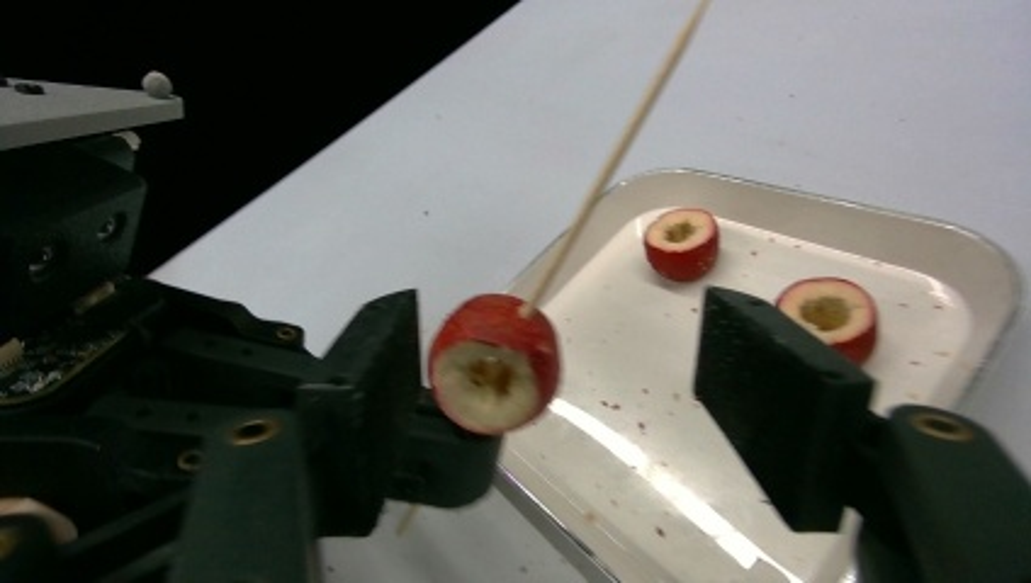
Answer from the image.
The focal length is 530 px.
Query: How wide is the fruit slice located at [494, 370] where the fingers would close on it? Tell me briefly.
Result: roughly 28 millimeters
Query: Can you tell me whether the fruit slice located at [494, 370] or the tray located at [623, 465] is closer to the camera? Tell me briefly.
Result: the fruit slice
